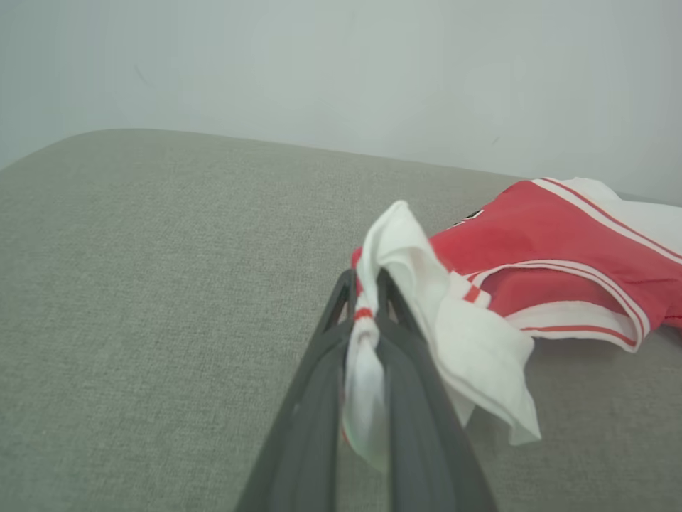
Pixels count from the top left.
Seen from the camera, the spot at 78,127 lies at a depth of 60 cm.
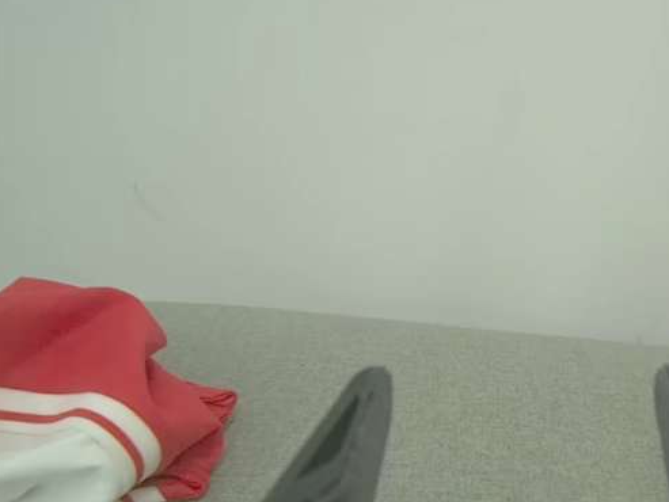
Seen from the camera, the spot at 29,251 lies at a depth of 70 cm.
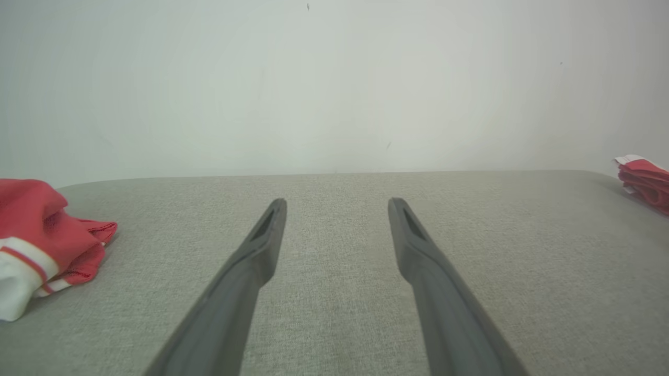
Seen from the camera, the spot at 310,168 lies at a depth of 57 cm.
